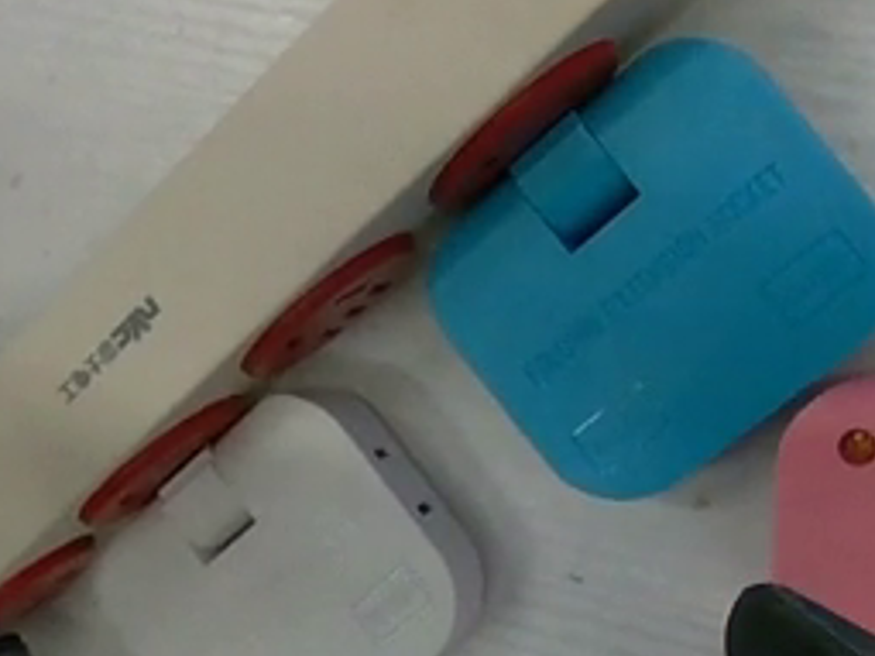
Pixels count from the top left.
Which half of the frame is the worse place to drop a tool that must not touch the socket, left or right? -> Left.
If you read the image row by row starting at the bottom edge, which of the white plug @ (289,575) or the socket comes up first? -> The white plug.
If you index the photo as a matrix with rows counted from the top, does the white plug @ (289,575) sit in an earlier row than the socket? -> No.
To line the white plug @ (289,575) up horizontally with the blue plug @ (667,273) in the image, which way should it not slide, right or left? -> Left.
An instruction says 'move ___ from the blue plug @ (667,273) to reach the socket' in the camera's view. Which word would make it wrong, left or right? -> Right.
